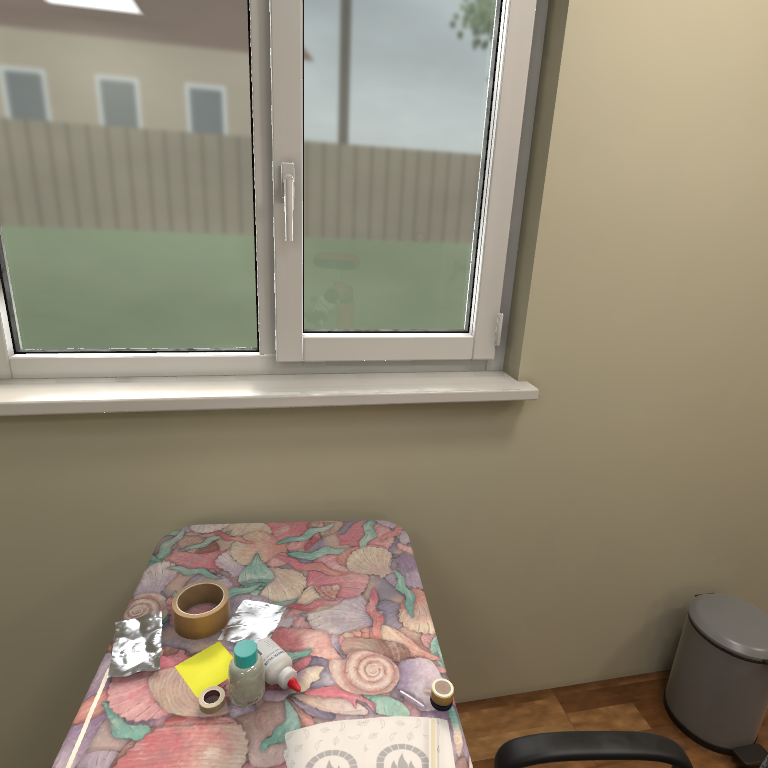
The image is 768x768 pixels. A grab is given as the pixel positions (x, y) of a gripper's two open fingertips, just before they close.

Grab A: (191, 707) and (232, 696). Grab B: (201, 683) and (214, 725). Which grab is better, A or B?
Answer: B

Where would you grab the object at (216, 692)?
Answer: [[207, 679], [210, 728]]

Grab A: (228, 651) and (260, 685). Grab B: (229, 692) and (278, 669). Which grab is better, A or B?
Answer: A

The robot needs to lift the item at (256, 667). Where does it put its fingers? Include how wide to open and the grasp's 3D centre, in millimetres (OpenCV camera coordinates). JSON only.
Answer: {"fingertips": [[222, 676], [269, 654]], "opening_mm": 71, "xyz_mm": [-202, 413, 766]}

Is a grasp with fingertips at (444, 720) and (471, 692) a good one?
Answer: No

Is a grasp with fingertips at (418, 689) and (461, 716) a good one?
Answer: Yes

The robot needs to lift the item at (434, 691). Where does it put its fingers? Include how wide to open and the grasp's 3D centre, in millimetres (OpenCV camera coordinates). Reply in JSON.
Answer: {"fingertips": [[423, 695], [459, 703]], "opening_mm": 54, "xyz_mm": [86, 473, 783]}

